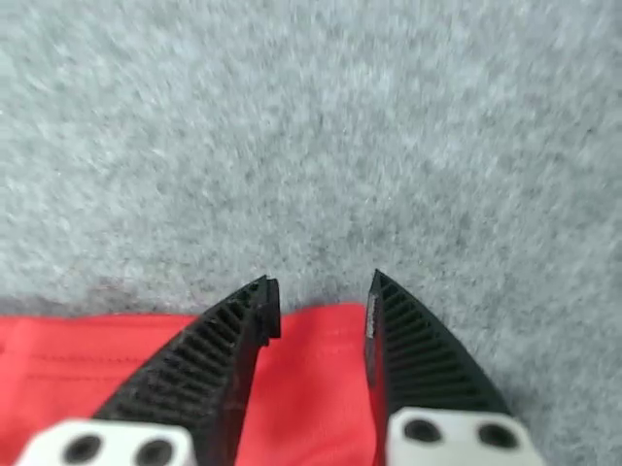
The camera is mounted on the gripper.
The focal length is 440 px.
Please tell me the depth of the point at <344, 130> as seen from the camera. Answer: Estimated at 5.3 in.
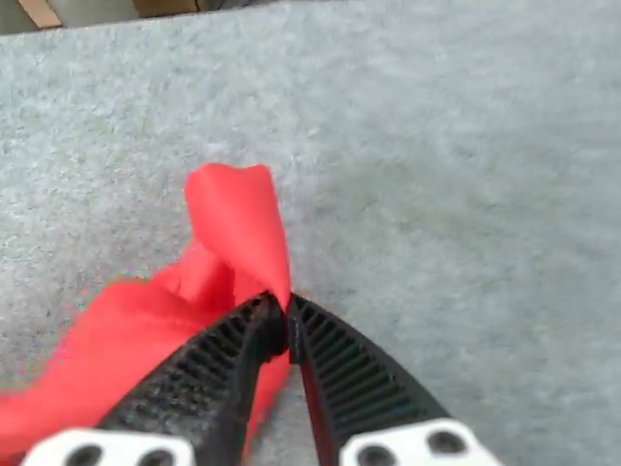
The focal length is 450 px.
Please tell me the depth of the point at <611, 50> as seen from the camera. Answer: Estimated at 11.7 in.
